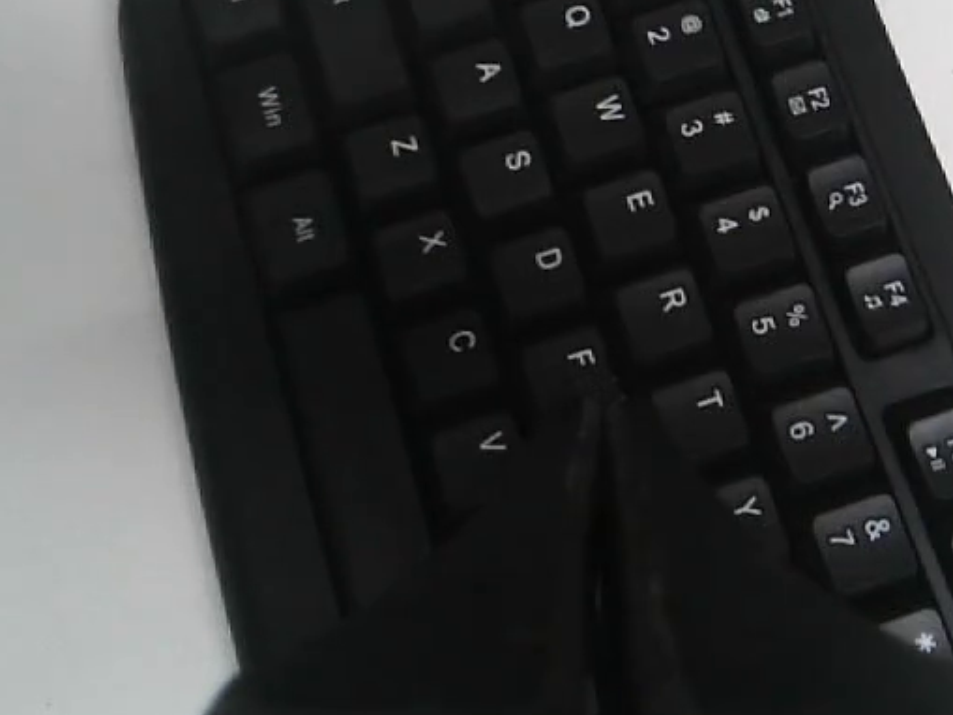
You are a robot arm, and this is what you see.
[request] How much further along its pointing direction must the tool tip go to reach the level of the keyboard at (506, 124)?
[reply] Roughly 0.068 metres.
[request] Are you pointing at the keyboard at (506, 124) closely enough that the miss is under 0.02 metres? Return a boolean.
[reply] False
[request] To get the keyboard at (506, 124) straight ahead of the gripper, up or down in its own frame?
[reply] Up.
